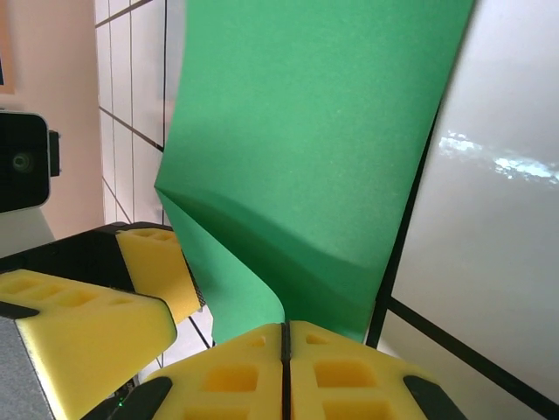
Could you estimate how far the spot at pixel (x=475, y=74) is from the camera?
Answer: 0.068 m
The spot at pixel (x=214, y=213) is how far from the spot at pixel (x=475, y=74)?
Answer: 0.097 m
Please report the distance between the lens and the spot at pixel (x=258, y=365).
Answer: 0.069 m
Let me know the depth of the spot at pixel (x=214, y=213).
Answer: 0.135 m
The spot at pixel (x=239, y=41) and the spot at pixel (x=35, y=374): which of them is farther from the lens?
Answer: The spot at pixel (x=239, y=41)
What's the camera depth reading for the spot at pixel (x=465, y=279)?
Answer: 0.074 m
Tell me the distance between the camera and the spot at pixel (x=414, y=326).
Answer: 0.086 m
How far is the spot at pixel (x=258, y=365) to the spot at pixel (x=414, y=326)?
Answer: 0.042 m
